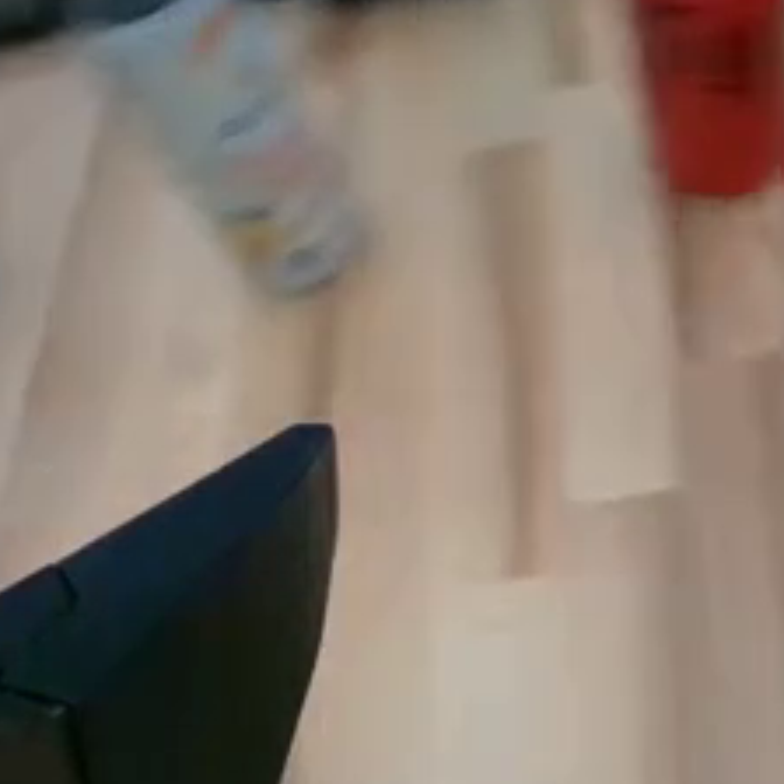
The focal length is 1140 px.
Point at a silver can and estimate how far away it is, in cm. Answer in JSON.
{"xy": [194, 54], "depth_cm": 37.8}
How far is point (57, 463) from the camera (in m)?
0.460
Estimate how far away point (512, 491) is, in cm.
41.6
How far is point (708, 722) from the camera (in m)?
0.358
